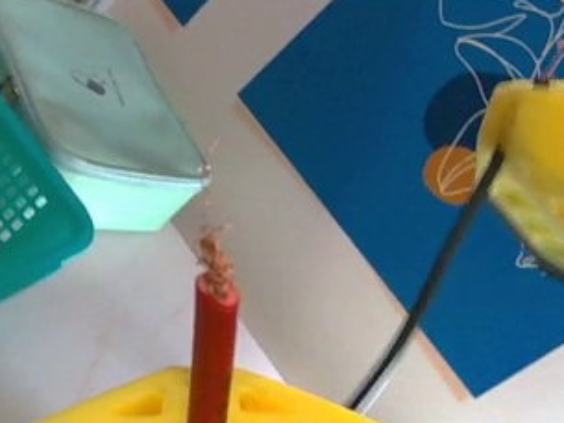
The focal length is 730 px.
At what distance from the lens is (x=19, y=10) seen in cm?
67.7

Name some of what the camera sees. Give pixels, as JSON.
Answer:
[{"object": "red cable", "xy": [211, 377]}]

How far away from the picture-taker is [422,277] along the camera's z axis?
80.2 cm

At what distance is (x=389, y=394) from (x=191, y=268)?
0.255 meters

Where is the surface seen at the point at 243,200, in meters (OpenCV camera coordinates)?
(-0.048, -0.014, 0.869)

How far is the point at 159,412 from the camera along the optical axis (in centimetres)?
8.2

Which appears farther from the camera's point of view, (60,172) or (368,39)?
(368,39)

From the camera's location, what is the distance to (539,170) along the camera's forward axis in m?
0.173

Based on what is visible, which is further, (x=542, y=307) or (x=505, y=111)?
(x=542, y=307)

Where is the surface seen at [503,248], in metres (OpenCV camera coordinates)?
(0.218, 0.034, 0.761)

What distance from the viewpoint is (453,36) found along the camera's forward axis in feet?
2.462

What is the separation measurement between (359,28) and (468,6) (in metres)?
0.114

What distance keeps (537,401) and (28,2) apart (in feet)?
2.118

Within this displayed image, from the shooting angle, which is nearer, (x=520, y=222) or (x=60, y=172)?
(x=520, y=222)

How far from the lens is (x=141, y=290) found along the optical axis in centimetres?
70.4

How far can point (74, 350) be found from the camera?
593 millimetres

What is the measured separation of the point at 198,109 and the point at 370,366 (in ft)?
1.173

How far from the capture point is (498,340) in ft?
2.551
